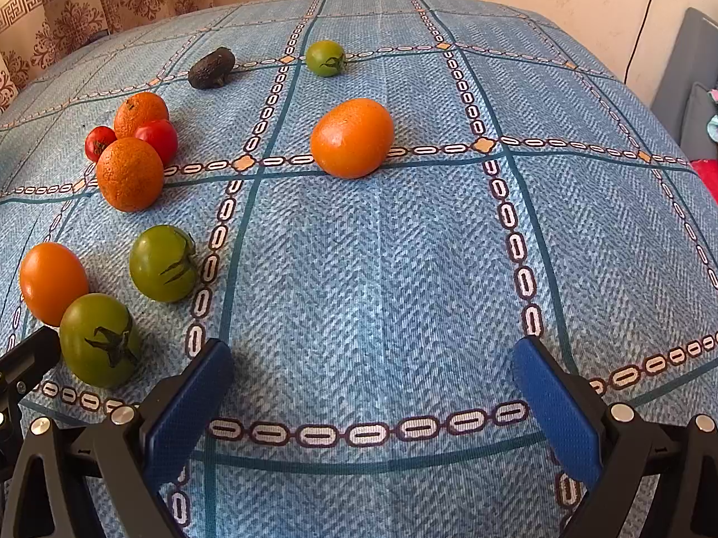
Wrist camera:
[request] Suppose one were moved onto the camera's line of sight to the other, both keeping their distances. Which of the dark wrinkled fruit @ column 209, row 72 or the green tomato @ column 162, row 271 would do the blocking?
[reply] the green tomato
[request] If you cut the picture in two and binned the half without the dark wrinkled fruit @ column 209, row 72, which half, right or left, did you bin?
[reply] right
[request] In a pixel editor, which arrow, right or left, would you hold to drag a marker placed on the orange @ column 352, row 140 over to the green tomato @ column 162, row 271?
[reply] left
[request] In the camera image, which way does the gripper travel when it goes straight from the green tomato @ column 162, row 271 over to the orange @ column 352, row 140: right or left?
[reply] right
